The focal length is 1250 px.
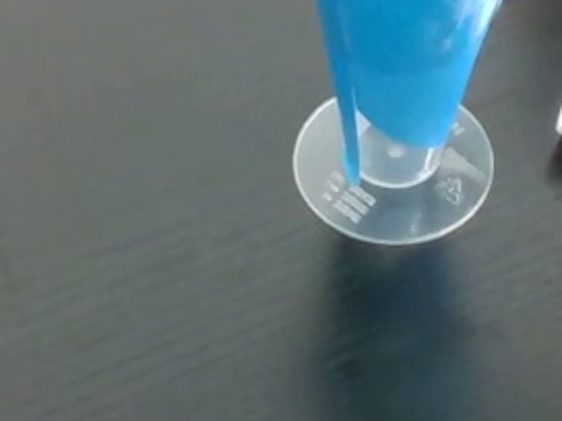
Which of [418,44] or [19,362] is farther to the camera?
[19,362]

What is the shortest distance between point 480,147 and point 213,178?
0.07m

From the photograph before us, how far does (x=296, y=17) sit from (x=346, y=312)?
0.10m

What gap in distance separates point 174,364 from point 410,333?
0.06 m

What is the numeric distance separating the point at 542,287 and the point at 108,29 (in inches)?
5.70

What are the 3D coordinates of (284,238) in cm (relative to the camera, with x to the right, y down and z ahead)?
(0.1, 0.7, 31.6)

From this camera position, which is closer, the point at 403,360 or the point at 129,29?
the point at 403,360

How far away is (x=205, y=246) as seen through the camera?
315mm

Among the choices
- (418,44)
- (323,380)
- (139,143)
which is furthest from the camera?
(139,143)

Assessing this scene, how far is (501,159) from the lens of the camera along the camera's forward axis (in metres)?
0.33

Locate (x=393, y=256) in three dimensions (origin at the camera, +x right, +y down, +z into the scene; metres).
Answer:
(0.028, 0.012, 0.312)

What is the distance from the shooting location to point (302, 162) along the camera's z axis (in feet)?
1.08

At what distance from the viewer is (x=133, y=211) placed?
323 mm

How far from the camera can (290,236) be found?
0.32 meters

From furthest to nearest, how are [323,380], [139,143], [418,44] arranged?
[139,143], [323,380], [418,44]

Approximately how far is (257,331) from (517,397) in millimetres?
63

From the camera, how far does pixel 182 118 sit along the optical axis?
34.2 centimetres

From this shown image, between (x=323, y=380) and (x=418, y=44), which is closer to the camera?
(x=418, y=44)

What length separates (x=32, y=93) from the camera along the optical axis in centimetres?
34.9

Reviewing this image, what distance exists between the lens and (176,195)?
1.068 feet

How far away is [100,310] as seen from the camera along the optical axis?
0.999ft

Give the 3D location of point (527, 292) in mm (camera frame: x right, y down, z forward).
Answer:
(60, 20, 304)

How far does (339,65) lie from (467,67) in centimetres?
2.8
